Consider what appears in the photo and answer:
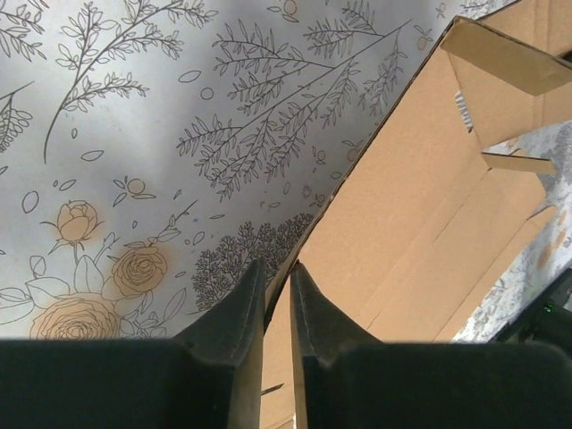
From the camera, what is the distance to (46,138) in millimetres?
153

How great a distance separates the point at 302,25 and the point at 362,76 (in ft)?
0.17

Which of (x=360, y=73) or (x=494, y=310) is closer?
(x=360, y=73)

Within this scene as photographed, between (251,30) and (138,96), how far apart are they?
6.4cm

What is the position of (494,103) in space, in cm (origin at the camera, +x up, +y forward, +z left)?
(6.3, 21.6, -11.8)

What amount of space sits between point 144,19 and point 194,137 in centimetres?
5.4

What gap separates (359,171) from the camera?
0.18 m

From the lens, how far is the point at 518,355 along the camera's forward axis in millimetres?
33

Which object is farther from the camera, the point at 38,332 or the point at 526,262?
the point at 526,262

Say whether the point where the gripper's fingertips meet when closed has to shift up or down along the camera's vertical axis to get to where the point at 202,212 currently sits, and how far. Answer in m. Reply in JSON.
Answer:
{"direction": "up", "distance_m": 0.021}

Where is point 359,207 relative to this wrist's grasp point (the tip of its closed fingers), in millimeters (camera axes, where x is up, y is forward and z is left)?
(24, 49, -40)

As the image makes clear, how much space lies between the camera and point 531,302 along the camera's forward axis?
0.55 metres

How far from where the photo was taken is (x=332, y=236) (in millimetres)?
187

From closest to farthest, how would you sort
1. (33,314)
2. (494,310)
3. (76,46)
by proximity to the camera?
(76,46)
(33,314)
(494,310)

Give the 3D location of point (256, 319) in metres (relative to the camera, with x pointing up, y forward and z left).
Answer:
(-0.025, 0.091, 0.007)

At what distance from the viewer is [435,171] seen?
235 millimetres

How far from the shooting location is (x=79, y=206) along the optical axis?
0.17 meters

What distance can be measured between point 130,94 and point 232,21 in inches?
2.32

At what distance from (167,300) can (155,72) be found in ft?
0.38

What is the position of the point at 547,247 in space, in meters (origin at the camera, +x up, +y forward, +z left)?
(-0.044, 0.512, -0.351)

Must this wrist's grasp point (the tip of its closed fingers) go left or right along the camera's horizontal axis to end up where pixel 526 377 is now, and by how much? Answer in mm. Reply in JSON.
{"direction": "right", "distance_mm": 22}

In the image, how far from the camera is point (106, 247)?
0.591 feet

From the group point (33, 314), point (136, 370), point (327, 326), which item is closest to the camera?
point (136, 370)

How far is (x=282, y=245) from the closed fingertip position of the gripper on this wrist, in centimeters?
9.4

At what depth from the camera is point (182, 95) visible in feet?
0.58

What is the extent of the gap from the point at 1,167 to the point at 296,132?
14.1 cm

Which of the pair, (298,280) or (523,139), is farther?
(523,139)
